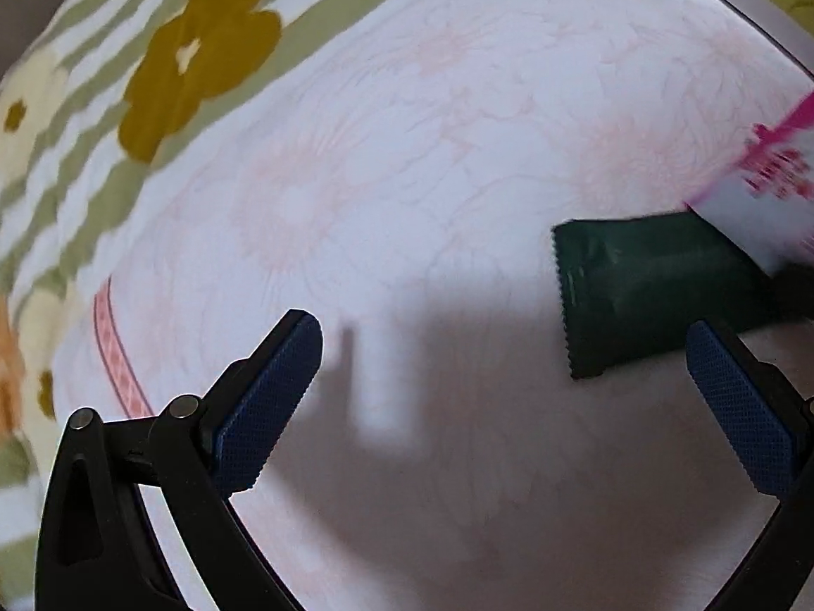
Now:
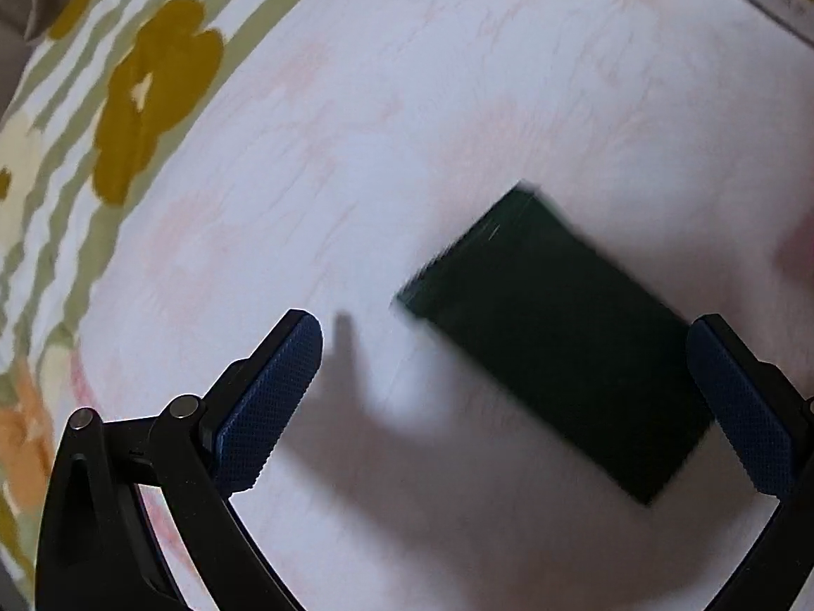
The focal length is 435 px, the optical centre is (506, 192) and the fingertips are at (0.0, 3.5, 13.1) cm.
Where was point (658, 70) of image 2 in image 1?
[742, 117]
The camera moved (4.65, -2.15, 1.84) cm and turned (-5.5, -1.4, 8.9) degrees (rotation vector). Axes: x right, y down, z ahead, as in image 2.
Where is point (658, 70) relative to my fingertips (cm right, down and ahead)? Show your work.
Same point in image 1: (742, 117)
Lens distortion: too large to triangulate
Depth ≈ 14.6 cm
Right of the camera ≈ 5.5 cm
Down from the camera ≈ -4.4 cm
Offset = (right, down, depth) - fingertips = (5.5, -4.4, 14.6) - (0.0, 3.5, 13.1) = (5.5, -7.9, 1.5) cm
Between the fingers? no
